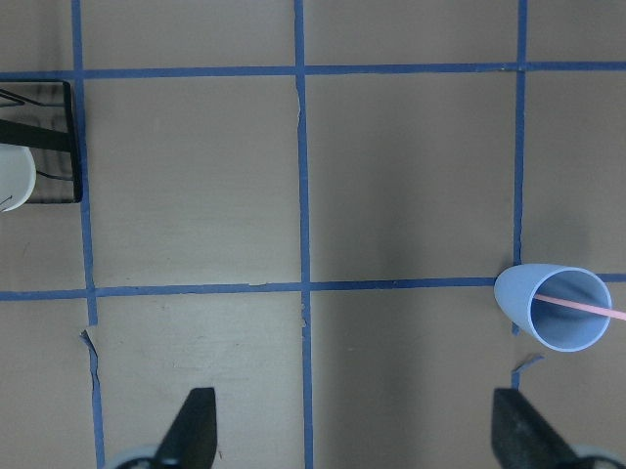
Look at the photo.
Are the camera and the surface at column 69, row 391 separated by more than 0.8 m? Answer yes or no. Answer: No
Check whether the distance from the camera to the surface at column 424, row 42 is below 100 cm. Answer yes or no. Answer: Yes
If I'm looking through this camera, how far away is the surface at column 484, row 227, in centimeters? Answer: 51.3 cm
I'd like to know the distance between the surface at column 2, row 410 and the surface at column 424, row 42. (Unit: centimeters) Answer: 63.6 cm
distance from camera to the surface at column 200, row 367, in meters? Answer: 0.519 m
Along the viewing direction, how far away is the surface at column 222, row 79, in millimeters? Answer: 495 mm
